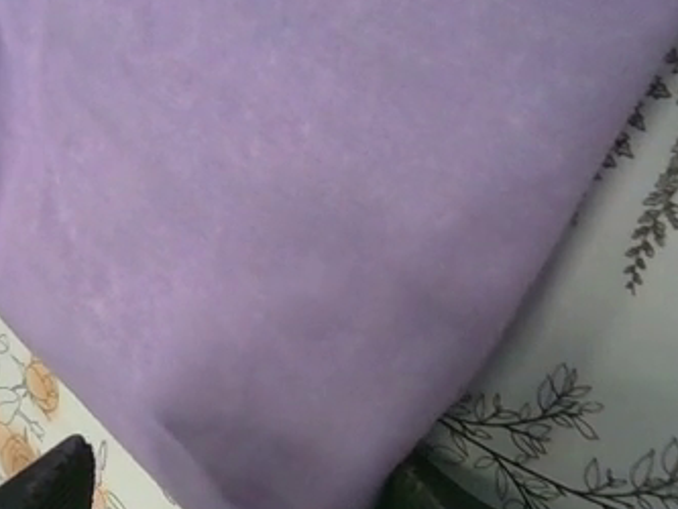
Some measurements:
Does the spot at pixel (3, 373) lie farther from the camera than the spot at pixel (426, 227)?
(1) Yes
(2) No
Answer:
1
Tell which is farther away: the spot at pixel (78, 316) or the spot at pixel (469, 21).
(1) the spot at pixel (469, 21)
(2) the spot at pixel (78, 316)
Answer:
2
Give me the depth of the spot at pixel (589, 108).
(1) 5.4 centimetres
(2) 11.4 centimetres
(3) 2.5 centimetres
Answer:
2
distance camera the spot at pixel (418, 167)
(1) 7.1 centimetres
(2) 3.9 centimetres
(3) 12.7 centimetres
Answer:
3
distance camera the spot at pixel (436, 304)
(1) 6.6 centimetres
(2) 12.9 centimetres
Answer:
2
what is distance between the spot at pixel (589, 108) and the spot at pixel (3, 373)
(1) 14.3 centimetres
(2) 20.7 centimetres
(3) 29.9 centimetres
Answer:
2
